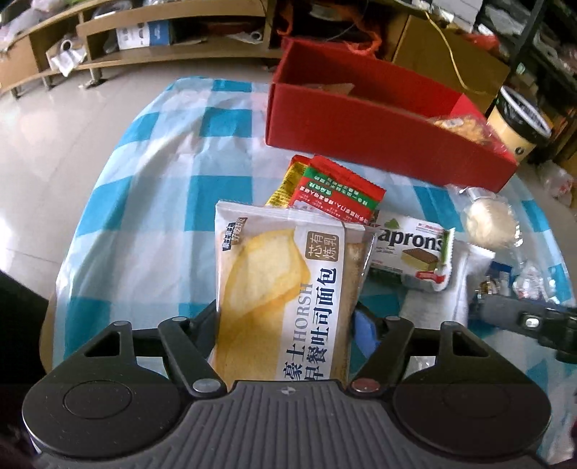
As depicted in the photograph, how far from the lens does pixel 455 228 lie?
23.7cm

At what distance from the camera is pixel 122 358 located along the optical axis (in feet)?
0.209

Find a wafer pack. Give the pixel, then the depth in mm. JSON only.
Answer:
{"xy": [411, 249], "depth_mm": 177}

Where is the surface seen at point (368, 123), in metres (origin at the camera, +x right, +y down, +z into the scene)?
(0.072, -0.107, 0.214)

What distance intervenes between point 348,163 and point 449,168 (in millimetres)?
113

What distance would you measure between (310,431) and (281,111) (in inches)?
9.01

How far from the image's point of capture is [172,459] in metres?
0.034

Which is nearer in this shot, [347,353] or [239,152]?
[347,353]

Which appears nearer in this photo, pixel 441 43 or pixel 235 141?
pixel 235 141

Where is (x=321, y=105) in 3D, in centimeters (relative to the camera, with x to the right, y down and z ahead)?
(2.8, -11.8, 20.6)

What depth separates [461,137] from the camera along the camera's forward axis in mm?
206

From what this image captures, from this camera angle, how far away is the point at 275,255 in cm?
13.3

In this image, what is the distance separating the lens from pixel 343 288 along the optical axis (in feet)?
0.421

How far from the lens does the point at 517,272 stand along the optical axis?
22.2cm

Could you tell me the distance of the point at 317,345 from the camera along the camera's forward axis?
11.9 centimetres

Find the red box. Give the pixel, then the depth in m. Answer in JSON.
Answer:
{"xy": [361, 134], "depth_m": 0.225}

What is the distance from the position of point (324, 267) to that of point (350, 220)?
58 mm

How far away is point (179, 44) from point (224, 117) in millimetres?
754

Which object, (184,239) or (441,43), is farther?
(441,43)
